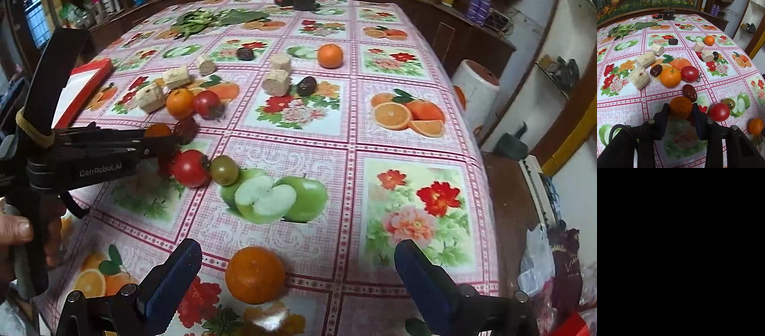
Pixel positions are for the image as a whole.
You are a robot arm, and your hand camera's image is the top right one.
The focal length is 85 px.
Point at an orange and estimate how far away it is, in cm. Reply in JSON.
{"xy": [681, 107], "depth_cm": 10.5}
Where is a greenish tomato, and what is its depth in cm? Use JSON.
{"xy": [729, 103], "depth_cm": 12.4}
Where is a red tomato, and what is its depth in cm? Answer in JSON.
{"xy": [720, 112], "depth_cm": 11.0}
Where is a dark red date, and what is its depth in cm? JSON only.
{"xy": [690, 93], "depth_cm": 12.9}
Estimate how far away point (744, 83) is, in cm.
18.0
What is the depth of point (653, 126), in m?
0.07
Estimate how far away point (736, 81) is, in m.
0.18
